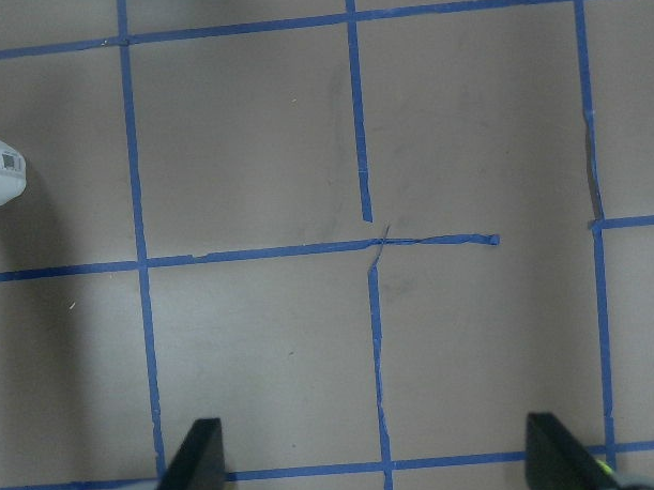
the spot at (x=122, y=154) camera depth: 535 millimeters
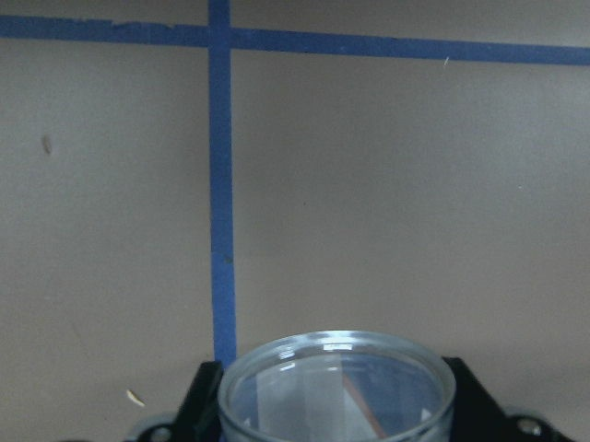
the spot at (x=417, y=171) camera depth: 212 millimeters
